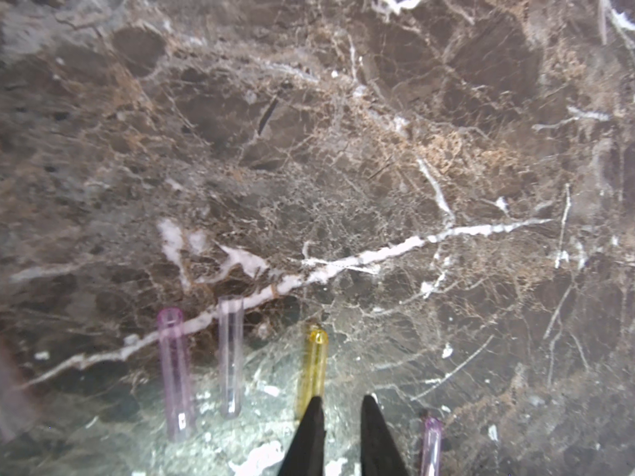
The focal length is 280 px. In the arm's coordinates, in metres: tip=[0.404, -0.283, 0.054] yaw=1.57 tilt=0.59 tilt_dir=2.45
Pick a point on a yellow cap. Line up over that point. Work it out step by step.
Yellow cap: at (313, 369)
Spot straight below the gripper: (307, 361)
Error right in the image: about 0.003 m
Error up in the image: about -0.004 m
Image right, in the arm's axes = (cos(yaw), sin(yaw)) = (cos(1.57), sin(1.57)) = (0.001, 1.000)
Image up, in the arm's axes = (-sin(yaw), cos(yaw)) = (-1.000, 0.001)
Move = error right * image right + error up * image up = 0.003 * (0.001, 1.000) + (-0.004) * (-1.000, 0.001) = (0.004, 0.003) m
New position = tip + move = (0.404, -0.283) + (0.004, 0.003) = (0.408, -0.280) m
Length of the move = sqrt(0.004^2 + 0.003^2) = 0.005 m
Lined up before the move (within 0.02 m)? 0.005 < 0.02, so yes
